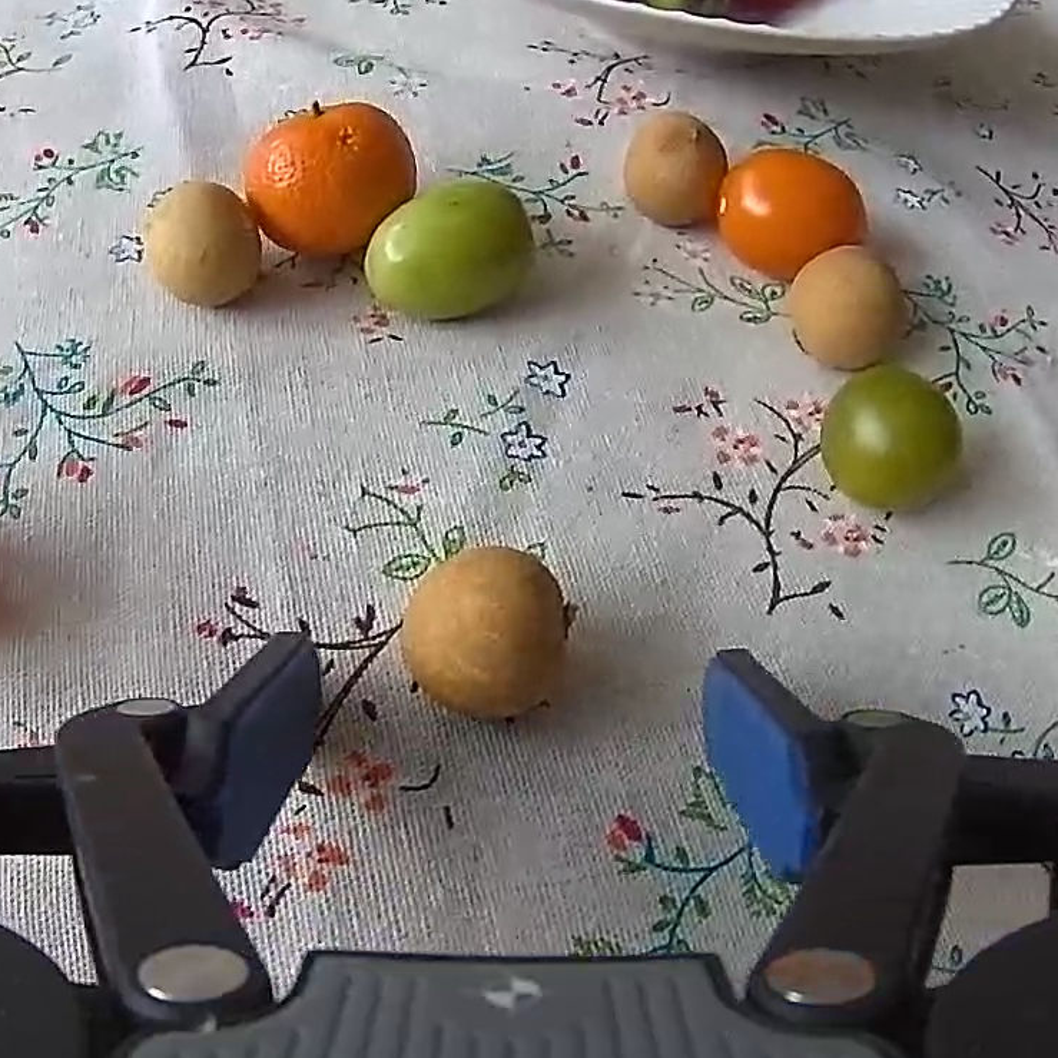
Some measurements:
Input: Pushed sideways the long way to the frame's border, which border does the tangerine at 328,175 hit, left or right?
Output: Right
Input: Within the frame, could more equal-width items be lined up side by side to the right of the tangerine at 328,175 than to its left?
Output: Yes
